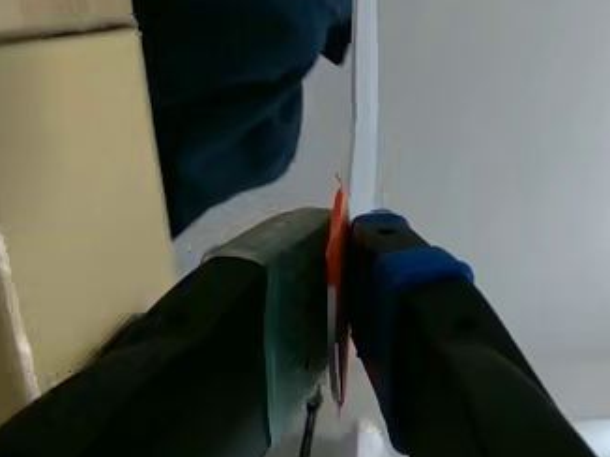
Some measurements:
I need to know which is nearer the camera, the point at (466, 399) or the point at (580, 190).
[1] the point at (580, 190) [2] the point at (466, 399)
[2] the point at (466, 399)
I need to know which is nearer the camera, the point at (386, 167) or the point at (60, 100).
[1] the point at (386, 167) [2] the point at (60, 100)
[2] the point at (60, 100)
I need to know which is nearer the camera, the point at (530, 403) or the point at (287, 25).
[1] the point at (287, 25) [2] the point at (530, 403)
[2] the point at (530, 403)
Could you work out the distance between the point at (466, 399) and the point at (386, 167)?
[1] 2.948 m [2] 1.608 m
[2] 1.608 m
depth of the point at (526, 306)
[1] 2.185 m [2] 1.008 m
[1] 2.185 m
